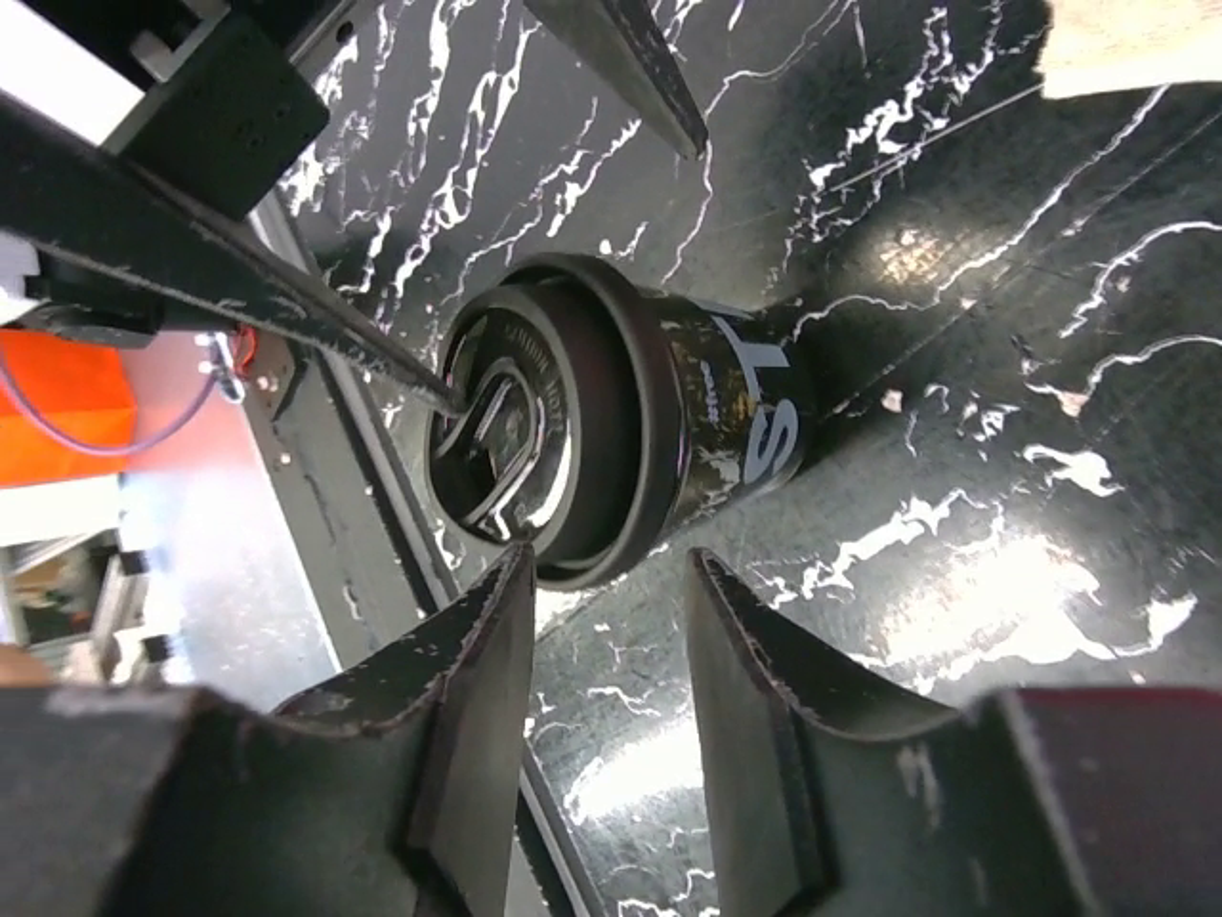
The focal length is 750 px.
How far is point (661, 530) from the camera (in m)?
0.183
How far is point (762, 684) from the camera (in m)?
0.081
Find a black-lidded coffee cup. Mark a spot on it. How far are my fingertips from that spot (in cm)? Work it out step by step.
Where the fingertips would meet: pixel (609, 564), depth ≈ 14.9 cm
Black-lidded coffee cup: pixel (634, 409), depth ≈ 17.0 cm
Ahead = object depth − fingertip depth = 17.0 − 14.9 = 2.1 cm
Right of the fingertips ≈ 0.5 cm
Down from the fingertips ≈ -3.2 cm
Total distance = √(ahead² + right² + down²) = √(2.1² + 0.5² + (-3.2)²) = 3.9 cm
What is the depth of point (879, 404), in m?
0.236
